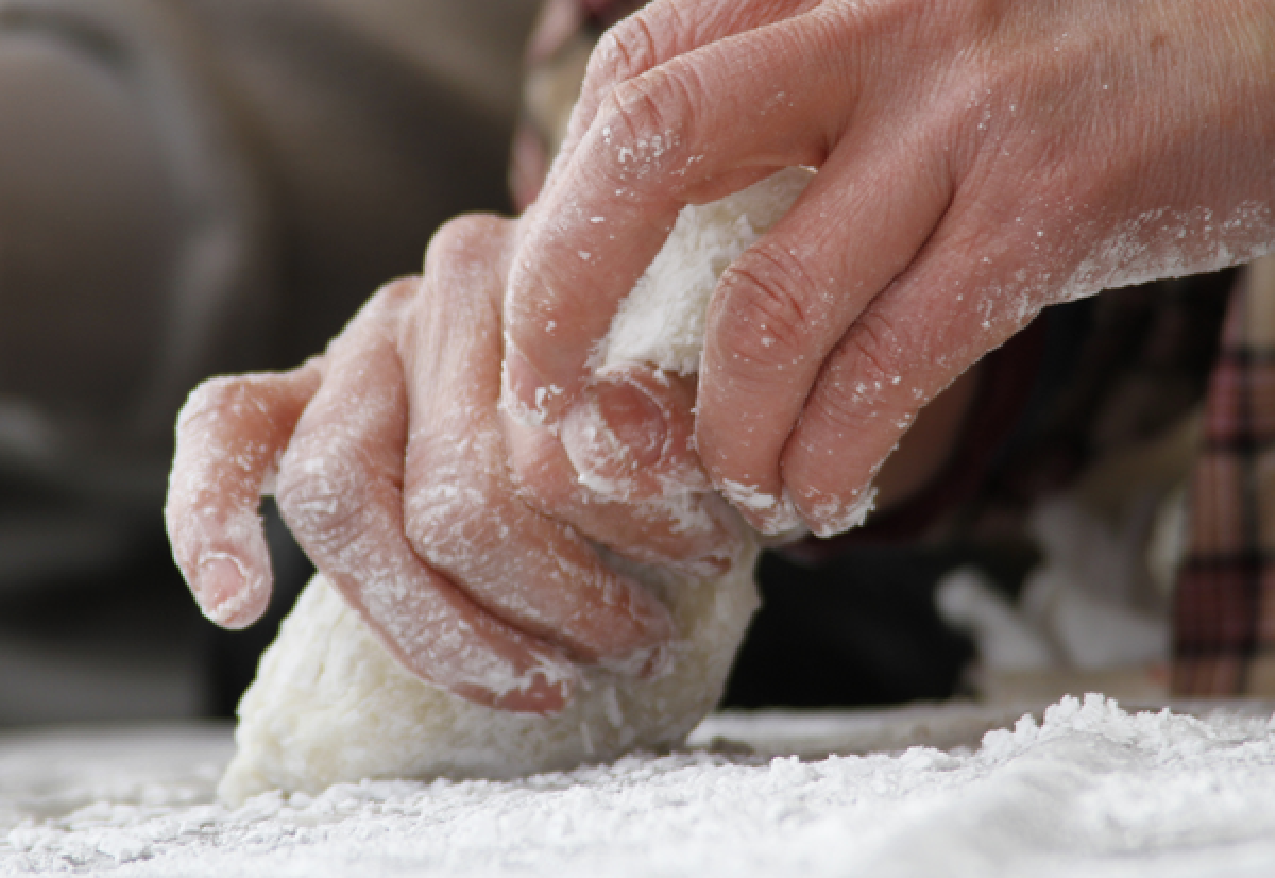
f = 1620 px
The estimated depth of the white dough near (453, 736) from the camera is 29.4 cm.
